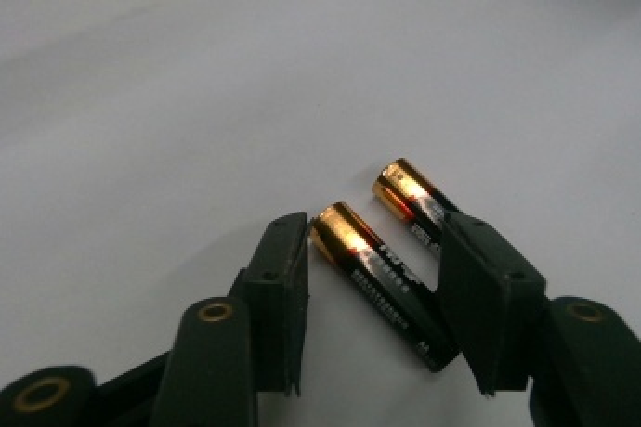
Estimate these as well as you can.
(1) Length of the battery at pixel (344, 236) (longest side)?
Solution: 0.051 metres
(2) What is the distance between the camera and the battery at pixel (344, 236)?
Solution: 0.112 metres
